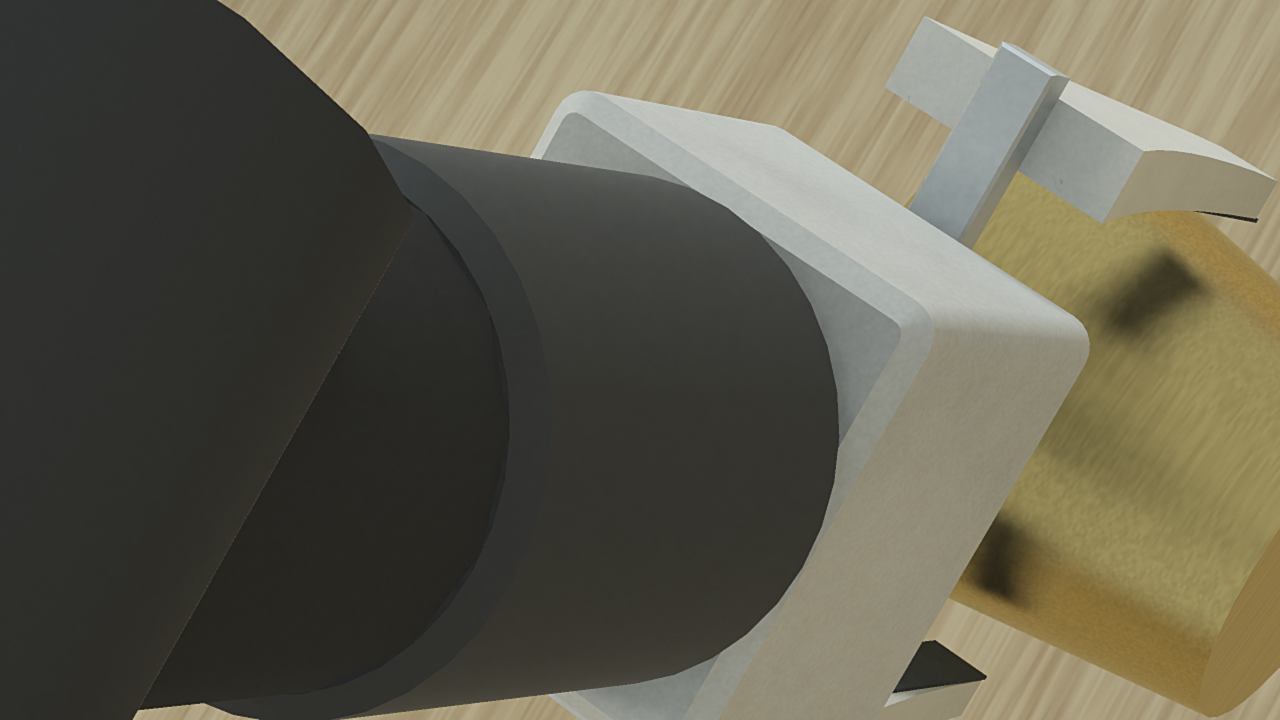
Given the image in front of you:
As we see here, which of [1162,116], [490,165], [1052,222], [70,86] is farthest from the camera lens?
[1162,116]

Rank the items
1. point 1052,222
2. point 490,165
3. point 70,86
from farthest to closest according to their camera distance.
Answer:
point 1052,222, point 490,165, point 70,86

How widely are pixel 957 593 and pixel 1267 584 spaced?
0.05m

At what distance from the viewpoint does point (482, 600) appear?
370mm

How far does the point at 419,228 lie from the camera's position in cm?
36.8

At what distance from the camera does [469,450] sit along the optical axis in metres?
0.36

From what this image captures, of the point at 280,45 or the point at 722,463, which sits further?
the point at 280,45

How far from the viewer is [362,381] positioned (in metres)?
0.34

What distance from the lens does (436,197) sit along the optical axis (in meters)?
0.37

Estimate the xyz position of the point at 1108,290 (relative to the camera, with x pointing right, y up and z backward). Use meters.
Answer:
(0.073, 0.011, -0.583)

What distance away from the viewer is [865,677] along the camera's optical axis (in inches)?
18.89

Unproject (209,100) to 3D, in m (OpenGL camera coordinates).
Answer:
(-0.034, 0.021, -0.296)

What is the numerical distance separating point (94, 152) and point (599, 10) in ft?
2.04

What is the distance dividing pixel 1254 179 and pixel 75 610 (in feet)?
1.04

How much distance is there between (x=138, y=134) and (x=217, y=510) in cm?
3.4

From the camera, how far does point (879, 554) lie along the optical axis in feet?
1.50

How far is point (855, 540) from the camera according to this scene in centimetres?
44.8

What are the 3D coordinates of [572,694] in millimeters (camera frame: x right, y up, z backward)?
(-8, -40, -451)

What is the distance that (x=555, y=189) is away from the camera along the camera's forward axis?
39.8cm

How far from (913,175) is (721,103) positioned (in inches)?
1.94

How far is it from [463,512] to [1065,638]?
251 millimetres

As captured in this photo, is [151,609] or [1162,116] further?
[1162,116]
